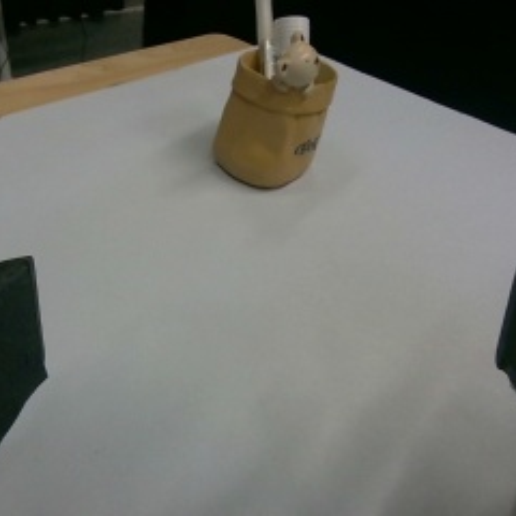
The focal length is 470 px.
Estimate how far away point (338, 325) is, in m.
0.256
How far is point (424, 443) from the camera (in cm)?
21.0
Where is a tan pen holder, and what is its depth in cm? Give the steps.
Position in the image: (271, 123)
Opposite edges: (227, 104), (320, 133)
Size in the image = √((320 − 227)² + (133 − 104)²) = 97 px
Physical size ≈ 6.9 cm
Distance from the camera = focal length × physical size ÷ size in the image = 470 × 6.9 ÷ 97 = 33.4 cm
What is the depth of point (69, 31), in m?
2.158
